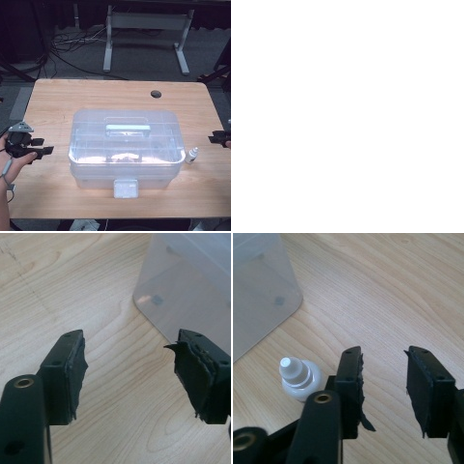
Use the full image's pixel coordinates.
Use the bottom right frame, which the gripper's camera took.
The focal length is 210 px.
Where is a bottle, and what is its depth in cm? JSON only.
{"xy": [297, 378], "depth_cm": 13.9}
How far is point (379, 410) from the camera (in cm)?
19.8
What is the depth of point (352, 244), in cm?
28.8
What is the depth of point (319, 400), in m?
0.07
